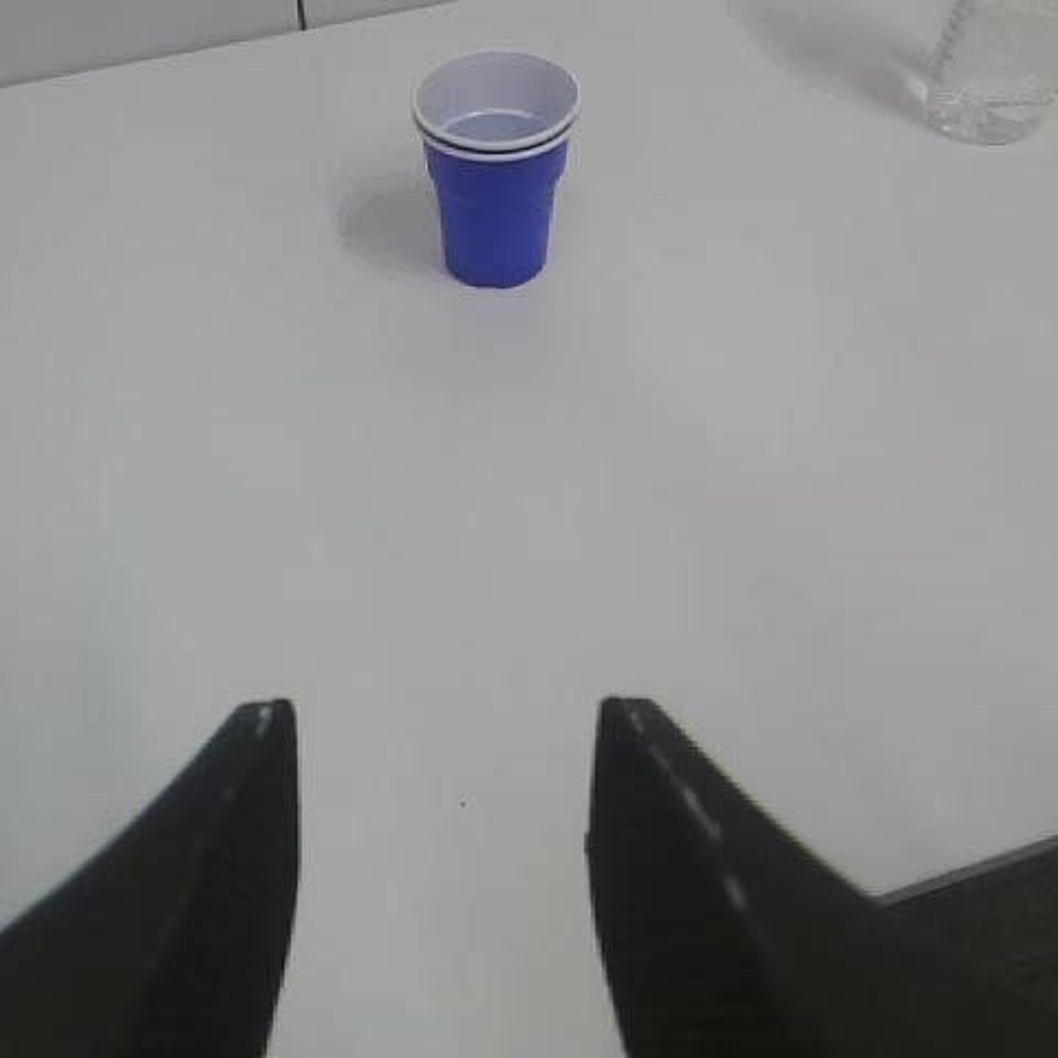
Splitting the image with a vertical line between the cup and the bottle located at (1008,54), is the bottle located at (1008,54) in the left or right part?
Right
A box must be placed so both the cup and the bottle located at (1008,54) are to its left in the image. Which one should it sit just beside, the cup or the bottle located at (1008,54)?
The bottle
